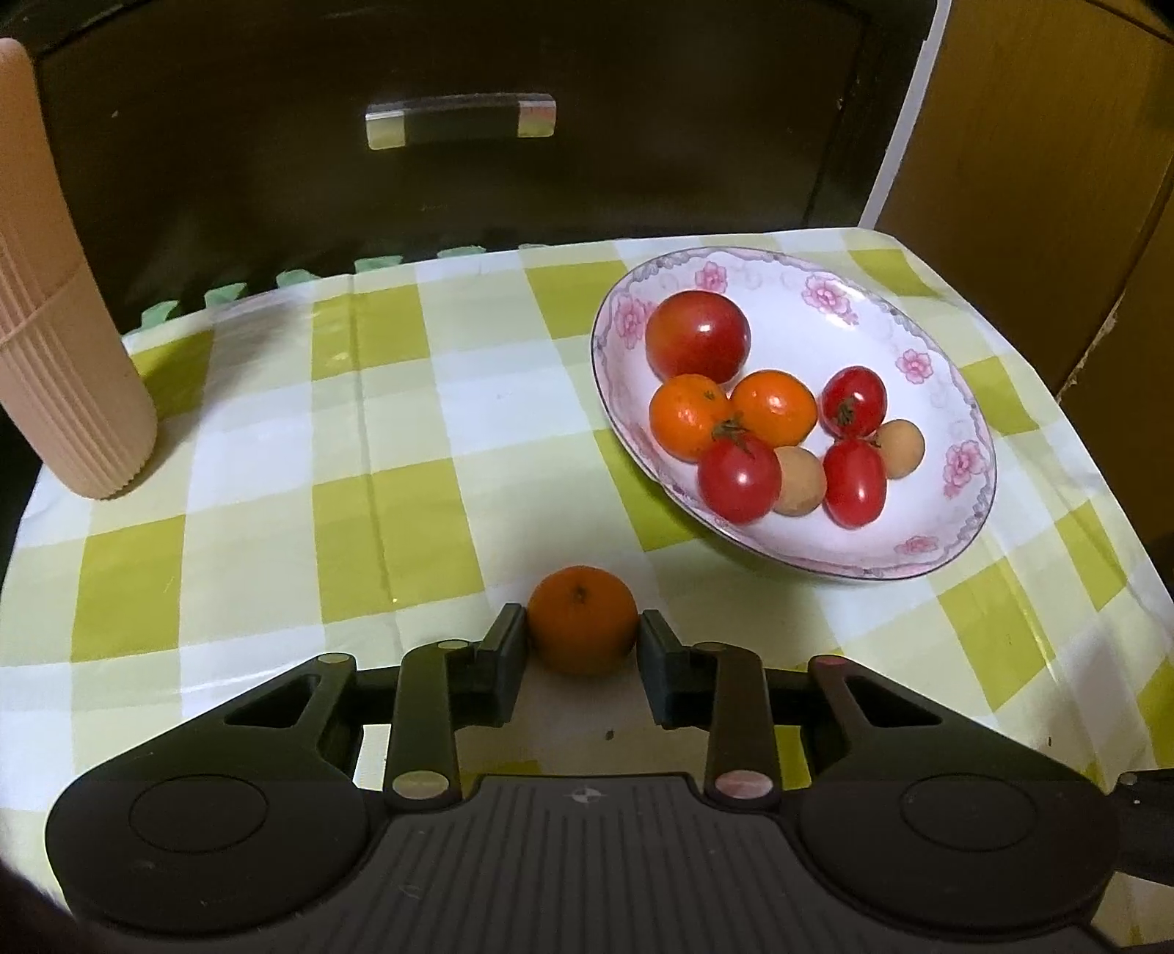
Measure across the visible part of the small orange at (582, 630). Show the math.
True size ≈ 2.9 cm
Edges: (582, 565), (582, 676)
Apparent size = 676 − 565 = 111 px
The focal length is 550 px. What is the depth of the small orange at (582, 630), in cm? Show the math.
Distance = focal length × true size ÷ apparent size = 550 × 2.9 ÷ 111 = 14.4 cm
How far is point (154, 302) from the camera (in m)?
0.231
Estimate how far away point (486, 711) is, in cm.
10.4
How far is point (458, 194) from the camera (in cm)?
25.1
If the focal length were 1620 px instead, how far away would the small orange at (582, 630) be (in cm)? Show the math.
Distance = focal length × true size ÷ apparent size = 1620 × 2.9 ÷ 111 = 42.3 cm
